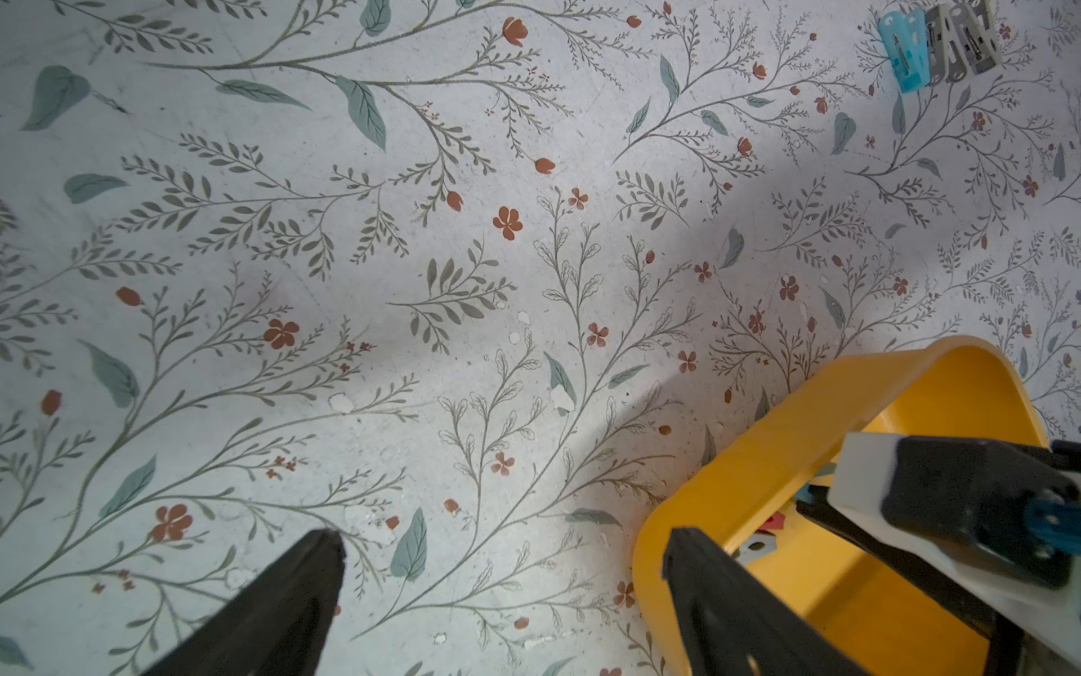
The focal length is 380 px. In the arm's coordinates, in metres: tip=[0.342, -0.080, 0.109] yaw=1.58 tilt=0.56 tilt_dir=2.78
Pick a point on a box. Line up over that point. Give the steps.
Box: pixel (760, 432)
Where the gripper would land: (475, 444)
Gap right in the picture ≈ 0.176 m
Gap up in the picture ≈ 0.000 m
Picture right, in the arm's axes = (cos(yaw), sin(yaw)) = (cos(1.58), sin(1.58)) = (-0.009, 1.000)
Picture up, in the arm's axes = (-sin(yaw), cos(yaw)) = (-1.000, -0.009)
Move = gap right × picture right + gap up × picture up = 0.176 × (-0.009, 1.000) + 0.000 × (-1.000, -0.009) = (-0.002, 0.176) m
Goal = tip + move = (0.342, -0.080) + (-0.002, 0.176) = (0.340, 0.096) m
Distance to move = √((-0.002)² + 0.176²) = 0.176 m
Lined up to begin with (within 0.02 m)? 0.176 ≥ 0.02, so no
